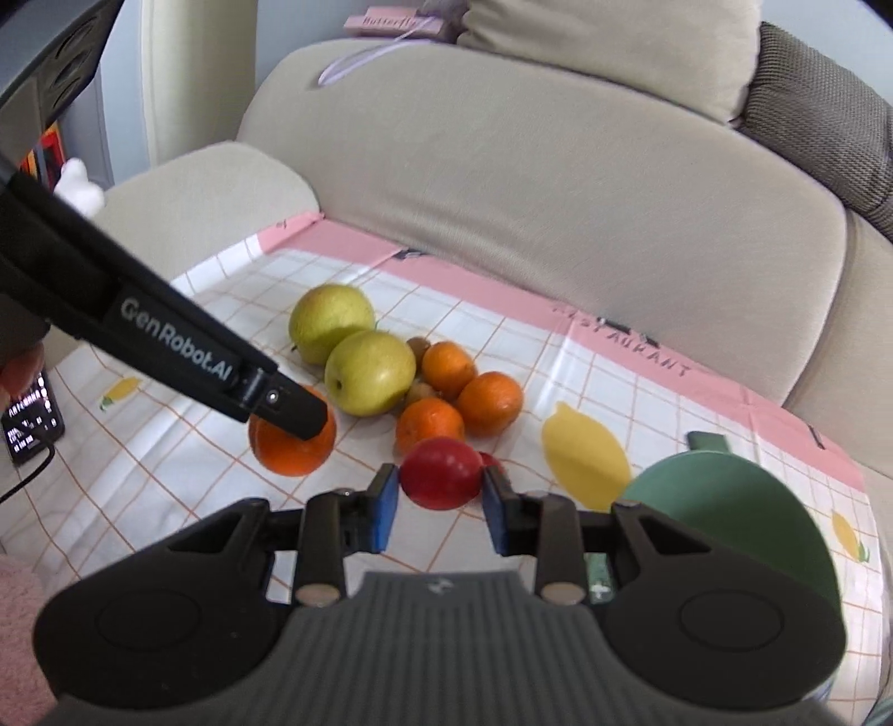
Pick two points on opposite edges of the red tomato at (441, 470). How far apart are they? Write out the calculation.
Real span ≈ 2.7 cm
Endpoints: (435, 510), (447, 437)
Span in the image = √((447 − 435)² + (510 − 437)²) = 74 px
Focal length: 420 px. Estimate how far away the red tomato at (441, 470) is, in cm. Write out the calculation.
Distance = focal length × real span / span in the image = 420 × 2.7 / 74 = 15.3 cm
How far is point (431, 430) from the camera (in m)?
0.261
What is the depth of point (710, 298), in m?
0.430
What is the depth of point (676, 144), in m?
0.395
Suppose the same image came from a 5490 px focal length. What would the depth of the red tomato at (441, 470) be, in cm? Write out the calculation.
Distance = focal length × real span / span in the image = 5490 × 2.7 / 74 = 200.3 cm
